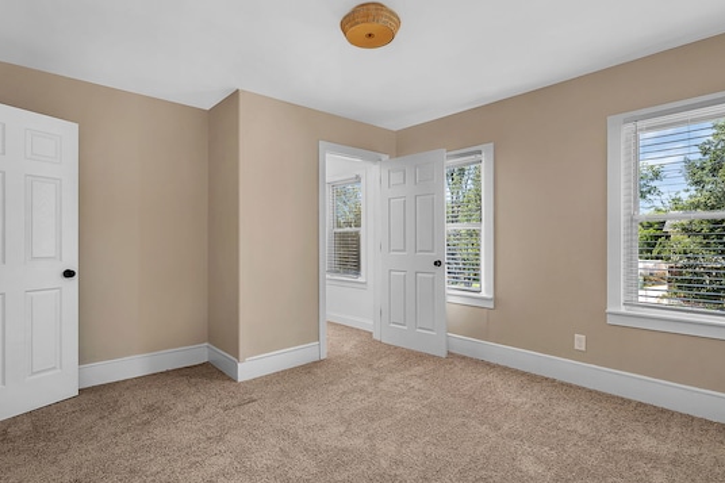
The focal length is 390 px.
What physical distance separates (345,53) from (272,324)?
2.38 meters

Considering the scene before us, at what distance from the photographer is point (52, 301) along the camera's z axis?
111 inches

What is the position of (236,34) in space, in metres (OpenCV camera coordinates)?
(-0.83, -1.35, 2.57)

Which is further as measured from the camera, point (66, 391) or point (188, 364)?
point (188, 364)

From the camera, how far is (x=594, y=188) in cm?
324

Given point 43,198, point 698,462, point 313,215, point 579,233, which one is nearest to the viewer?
point 698,462

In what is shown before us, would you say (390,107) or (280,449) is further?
(390,107)

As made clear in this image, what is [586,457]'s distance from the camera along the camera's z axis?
222 cm

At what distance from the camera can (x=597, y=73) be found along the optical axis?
3225 millimetres

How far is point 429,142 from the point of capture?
4.49m

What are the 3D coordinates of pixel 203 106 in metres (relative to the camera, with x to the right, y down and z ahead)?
(-1.56, -1.32, 3.82)

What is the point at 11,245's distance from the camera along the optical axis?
2.62 metres

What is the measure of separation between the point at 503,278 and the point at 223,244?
8.78ft

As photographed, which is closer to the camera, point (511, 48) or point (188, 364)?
point (511, 48)

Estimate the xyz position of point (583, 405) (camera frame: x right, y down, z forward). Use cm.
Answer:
(161, 120, 292)

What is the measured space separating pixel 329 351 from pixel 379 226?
154 cm

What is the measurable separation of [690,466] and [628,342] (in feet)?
3.42

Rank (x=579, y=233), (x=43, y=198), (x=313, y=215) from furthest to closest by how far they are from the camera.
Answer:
(x=313, y=215) → (x=579, y=233) → (x=43, y=198)

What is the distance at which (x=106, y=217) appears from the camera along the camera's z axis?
329 cm

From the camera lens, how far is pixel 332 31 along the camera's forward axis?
2557 mm

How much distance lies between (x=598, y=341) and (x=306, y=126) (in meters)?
3.22

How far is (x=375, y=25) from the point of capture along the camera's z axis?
2213mm

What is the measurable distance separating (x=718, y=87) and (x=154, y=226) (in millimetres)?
4447
